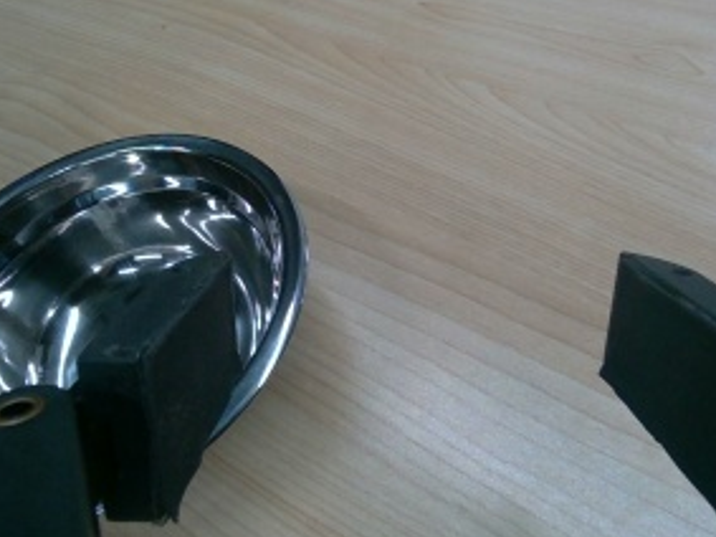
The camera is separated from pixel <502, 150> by 24.1 cm.
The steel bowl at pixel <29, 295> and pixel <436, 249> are 15.4 cm apart.
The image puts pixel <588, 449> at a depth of 16.5 cm.
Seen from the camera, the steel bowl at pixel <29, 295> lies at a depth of 20.7 cm.
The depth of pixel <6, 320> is 20.2 cm.
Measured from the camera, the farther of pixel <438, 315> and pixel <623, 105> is pixel <623, 105>.
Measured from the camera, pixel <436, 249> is 21.5 cm away.
